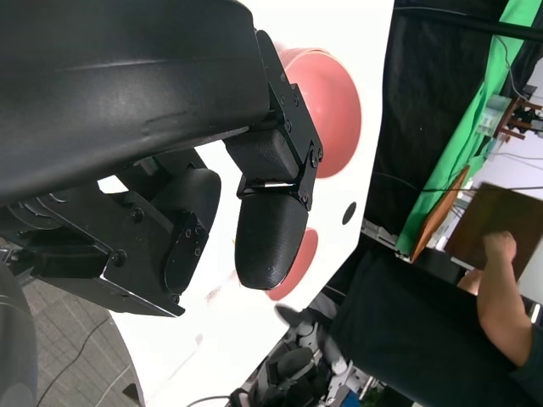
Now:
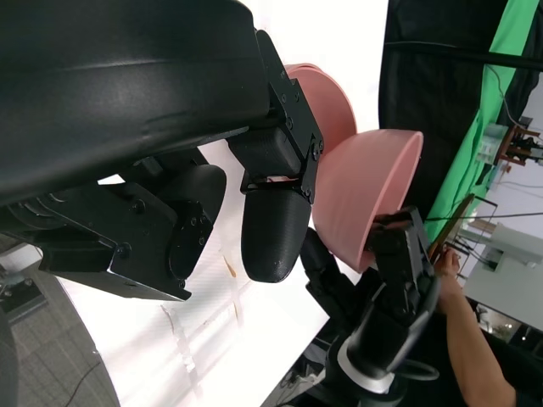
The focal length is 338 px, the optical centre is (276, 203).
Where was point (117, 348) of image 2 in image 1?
[129, 318]
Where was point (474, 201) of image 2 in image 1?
[470, 172]
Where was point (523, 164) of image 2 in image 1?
[522, 136]
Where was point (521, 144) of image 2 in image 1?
[522, 115]
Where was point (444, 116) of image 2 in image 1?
[447, 88]
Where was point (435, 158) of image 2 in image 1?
[436, 130]
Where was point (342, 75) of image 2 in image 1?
[347, 50]
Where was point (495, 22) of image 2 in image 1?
out of view
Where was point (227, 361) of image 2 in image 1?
[229, 326]
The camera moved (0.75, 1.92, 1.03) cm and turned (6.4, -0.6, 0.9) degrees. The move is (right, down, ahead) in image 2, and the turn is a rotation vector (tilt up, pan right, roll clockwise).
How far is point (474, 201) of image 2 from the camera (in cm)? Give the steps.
Match in image 1: (470, 172)
Lens distortion: small
With the camera's turn undone = (470, 172) rotated by (-6.4, 0.6, -0.9) degrees = (474, 207)
Disparity in y = 207 - 201 = 6 px, too small to triangulate
Depth ≈ 138.7 cm
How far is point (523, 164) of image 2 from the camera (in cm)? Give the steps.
Match in image 1: (522, 136)
Lens distortion: small
With the camera's turn undone = (522, 136) rotated by (-6.4, 0.6, -0.9) degrees = (523, 170)
Disparity in y = 170 - 164 = 6 px, too small to triangulate
Depth ≈ 98.8 cm
